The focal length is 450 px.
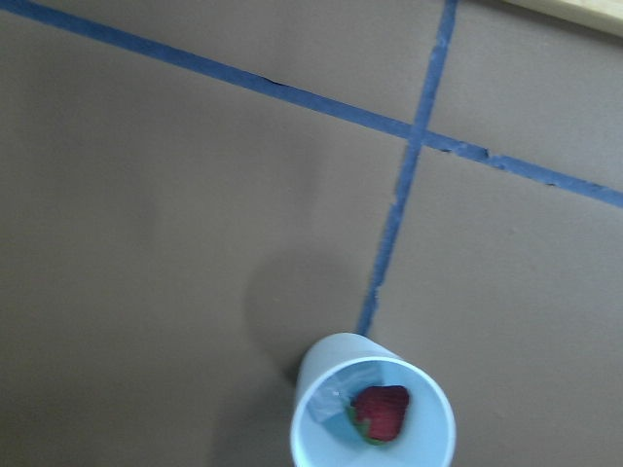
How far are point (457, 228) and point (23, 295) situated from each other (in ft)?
0.899

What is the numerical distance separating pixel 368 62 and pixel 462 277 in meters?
0.152

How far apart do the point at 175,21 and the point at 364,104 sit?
125 millimetres

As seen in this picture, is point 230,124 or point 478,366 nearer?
point 230,124

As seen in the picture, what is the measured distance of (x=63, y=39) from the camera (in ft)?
0.879

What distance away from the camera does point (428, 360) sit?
300mm

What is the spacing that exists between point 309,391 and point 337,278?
9.5 centimetres

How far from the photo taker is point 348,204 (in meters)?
0.290

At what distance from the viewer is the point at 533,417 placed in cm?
30.9

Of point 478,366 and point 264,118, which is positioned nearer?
point 264,118

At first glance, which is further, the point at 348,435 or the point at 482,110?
the point at 482,110

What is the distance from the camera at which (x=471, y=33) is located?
0.291m

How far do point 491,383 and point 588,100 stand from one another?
20.0 cm

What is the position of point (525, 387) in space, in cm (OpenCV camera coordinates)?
(14.5, 10.3, 30.7)

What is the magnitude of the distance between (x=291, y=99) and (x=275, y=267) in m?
0.105

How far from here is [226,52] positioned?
10.91 inches

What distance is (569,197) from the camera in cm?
30.3

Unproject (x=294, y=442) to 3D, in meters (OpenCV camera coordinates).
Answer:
(-0.008, 0.096, 0.210)

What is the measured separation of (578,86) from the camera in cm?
30.0

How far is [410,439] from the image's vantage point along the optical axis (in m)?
0.246

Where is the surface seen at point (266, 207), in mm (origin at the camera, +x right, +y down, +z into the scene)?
(-29, -18, 285)
